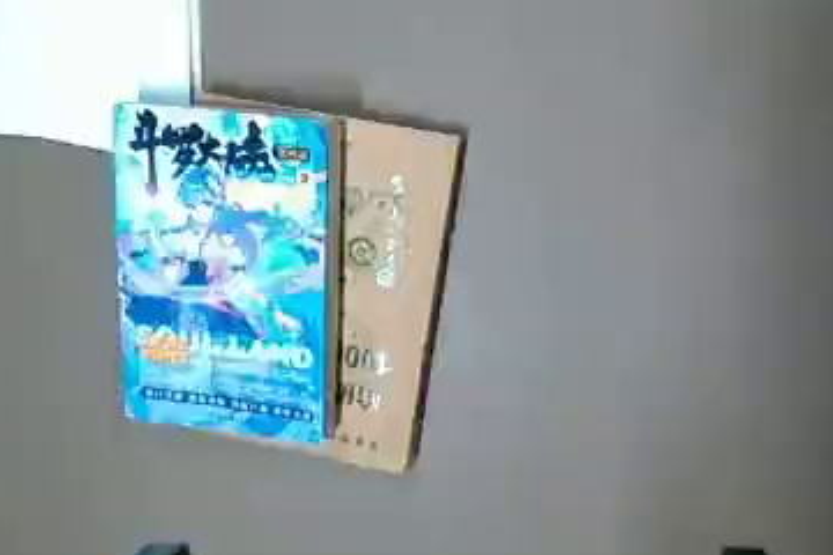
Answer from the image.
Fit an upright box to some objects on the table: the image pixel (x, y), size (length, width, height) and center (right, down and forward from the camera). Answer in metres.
- brown book: [399, 179], [0.230, 0.071, 0.016], [-0.018, 0.016, 0.595] m

